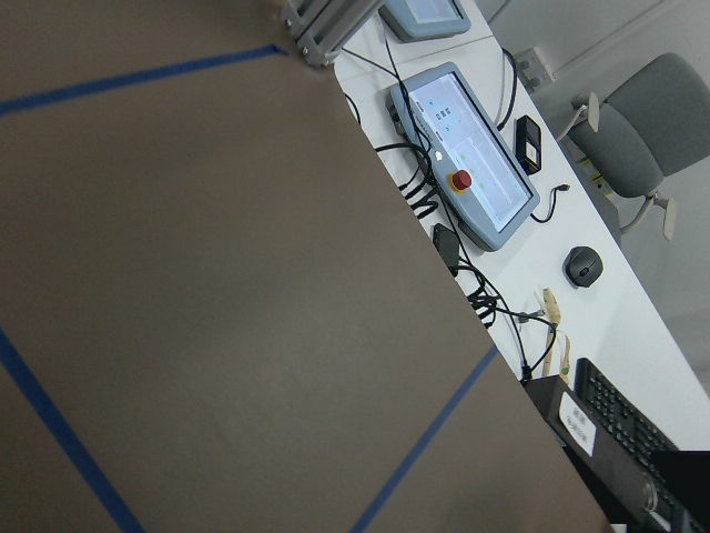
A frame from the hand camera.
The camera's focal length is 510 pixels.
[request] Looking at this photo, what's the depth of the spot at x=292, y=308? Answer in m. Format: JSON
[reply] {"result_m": 0.440}
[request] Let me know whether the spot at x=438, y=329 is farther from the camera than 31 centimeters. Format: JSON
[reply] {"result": true}
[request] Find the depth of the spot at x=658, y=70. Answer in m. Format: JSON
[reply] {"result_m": 1.752}
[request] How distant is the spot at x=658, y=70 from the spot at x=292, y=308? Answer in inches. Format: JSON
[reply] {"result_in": 72.6}
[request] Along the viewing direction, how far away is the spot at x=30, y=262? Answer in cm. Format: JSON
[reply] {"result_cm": 32.9}
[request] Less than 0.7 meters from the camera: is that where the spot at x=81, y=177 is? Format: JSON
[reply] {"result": true}
